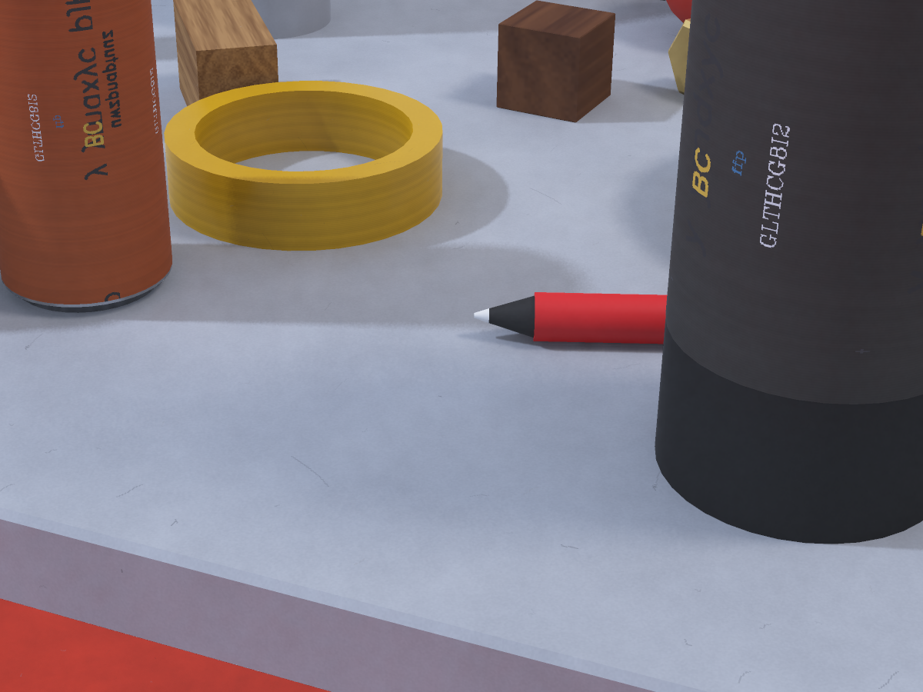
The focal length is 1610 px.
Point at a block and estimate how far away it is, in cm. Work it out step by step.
Pixel: (554, 60)
Endpoints: (498, 57), (611, 64)
Size in pixels = √((611 - 498)² + (64 - 57)²) = 113 px
Physical size ≈ 4.8 cm
Distance from the camera = focal length · physical size / size in pixels = 1610 · 4.8 / 113 = 68.4 cm
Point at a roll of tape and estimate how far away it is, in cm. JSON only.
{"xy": [304, 196], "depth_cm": 52.4}
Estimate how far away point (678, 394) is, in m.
0.403
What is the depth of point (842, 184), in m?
0.349
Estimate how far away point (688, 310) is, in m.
0.389
